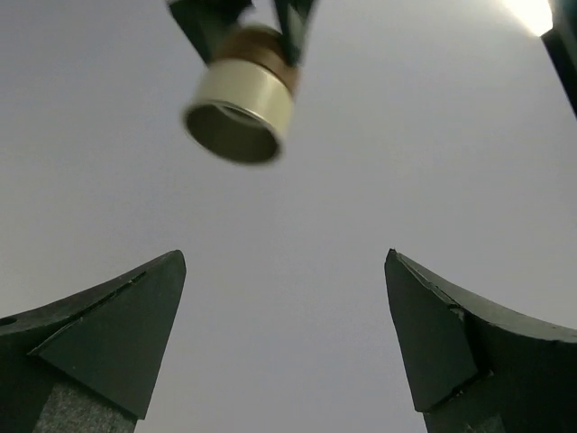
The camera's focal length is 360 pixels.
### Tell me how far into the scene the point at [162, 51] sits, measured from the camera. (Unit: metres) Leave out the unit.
0.571

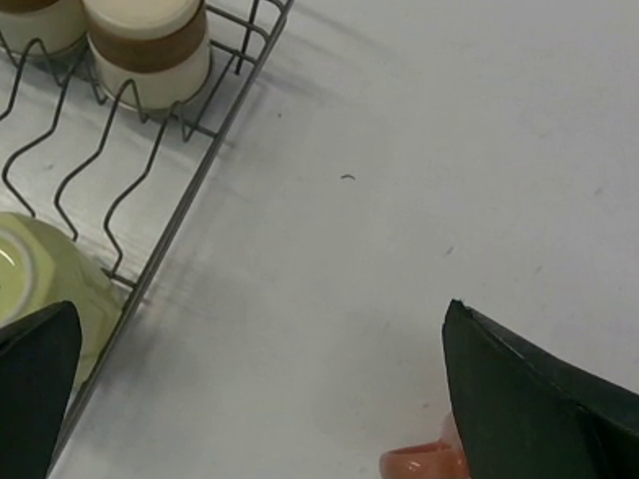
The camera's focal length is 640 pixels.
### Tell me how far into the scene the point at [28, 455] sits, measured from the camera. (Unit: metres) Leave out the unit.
0.118

